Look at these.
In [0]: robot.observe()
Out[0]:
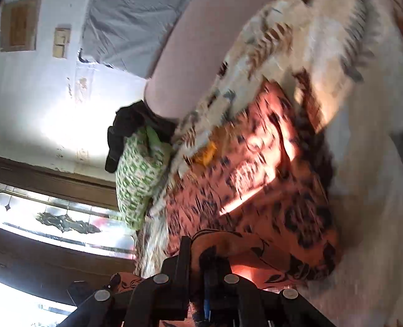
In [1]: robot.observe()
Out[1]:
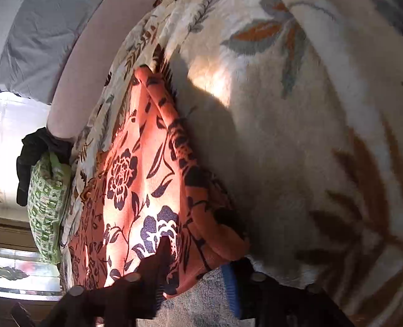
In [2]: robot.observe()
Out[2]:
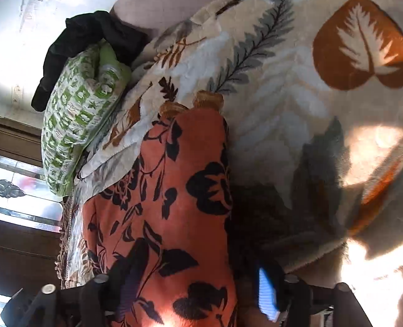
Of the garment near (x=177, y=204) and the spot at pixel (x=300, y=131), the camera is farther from the spot at pixel (x=300, y=131).
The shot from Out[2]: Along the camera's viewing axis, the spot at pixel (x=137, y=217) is 15.0 cm out.
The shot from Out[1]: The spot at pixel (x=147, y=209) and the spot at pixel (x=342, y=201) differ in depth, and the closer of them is the spot at pixel (x=342, y=201).
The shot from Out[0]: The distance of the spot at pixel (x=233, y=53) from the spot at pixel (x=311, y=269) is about 49.0 cm.
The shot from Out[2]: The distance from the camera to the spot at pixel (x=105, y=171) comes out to 37.0 cm.
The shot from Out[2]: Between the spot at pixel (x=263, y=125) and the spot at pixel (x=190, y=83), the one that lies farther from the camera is the spot at pixel (x=190, y=83).
